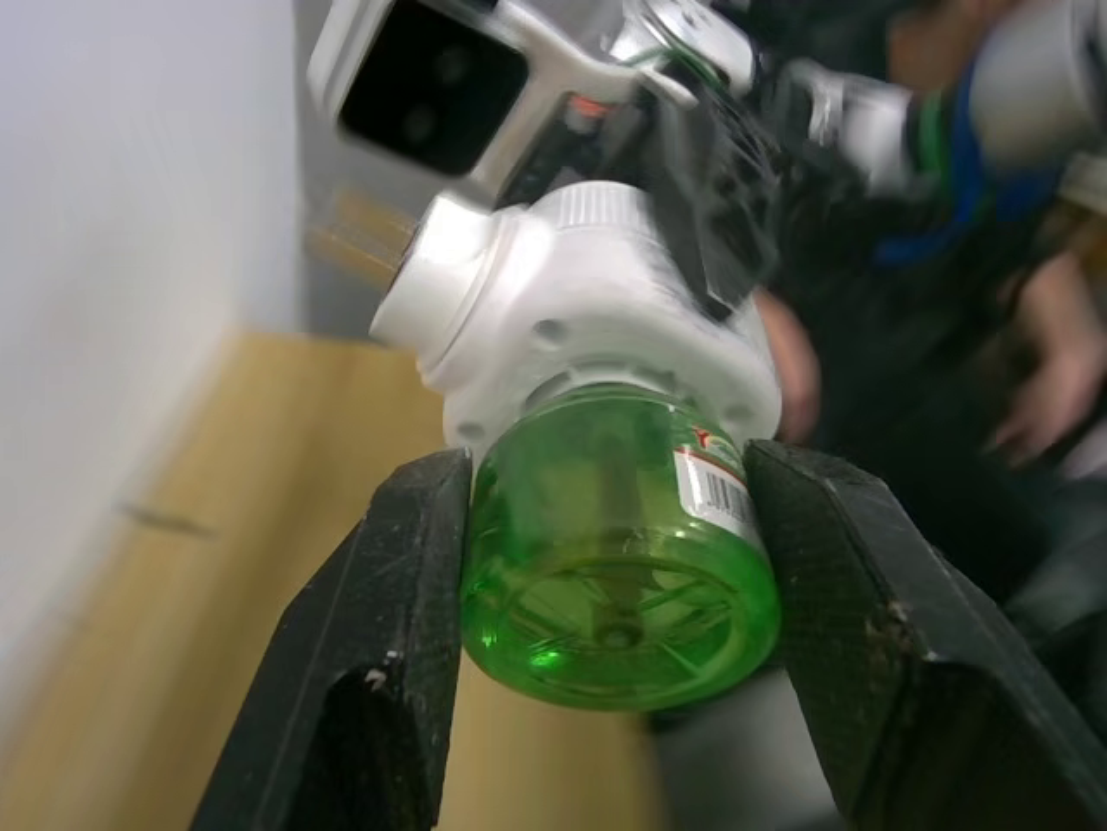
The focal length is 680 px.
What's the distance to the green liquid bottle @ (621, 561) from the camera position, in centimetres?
The camera is 7.7 centimetres from the green liquid bottle @ (621, 561).

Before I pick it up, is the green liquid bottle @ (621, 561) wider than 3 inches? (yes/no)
no

